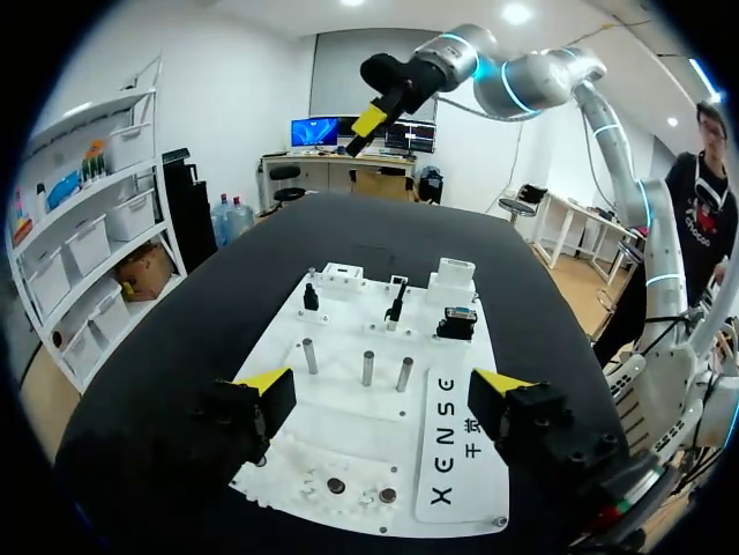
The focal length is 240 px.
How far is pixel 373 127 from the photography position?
0.250 m

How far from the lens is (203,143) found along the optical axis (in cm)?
143.9

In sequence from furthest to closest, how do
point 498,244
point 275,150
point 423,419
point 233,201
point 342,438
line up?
point 275,150 → point 233,201 → point 498,244 → point 423,419 → point 342,438

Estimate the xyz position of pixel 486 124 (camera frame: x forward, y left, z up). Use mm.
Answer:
(2218, -1244, 1857)

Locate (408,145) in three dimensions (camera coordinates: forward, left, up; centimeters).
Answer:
(255.0, -32.6, 162.9)

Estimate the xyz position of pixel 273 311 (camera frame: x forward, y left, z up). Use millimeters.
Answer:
(284, 135, -36)

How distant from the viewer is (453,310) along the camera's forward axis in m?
0.239

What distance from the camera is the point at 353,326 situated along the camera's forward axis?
268 millimetres

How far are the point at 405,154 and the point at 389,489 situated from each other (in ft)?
9.985

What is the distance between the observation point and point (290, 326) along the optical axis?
10.14 inches

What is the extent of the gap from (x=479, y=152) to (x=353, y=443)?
305.1cm

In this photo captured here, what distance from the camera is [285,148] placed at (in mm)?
2591

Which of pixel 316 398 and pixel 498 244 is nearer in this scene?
pixel 316 398

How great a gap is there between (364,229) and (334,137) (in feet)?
8.689

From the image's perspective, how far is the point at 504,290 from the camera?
0.364 metres

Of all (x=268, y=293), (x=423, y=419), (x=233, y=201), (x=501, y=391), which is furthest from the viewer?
(x=233, y=201)

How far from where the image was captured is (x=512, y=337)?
10.77 inches

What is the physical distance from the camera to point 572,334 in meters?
0.277

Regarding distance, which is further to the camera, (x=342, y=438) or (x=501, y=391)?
(x=342, y=438)

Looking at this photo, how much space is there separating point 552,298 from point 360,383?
36.2cm

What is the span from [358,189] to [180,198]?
1272mm

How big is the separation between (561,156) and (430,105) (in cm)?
164.4

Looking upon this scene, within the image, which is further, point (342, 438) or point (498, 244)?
point (498, 244)
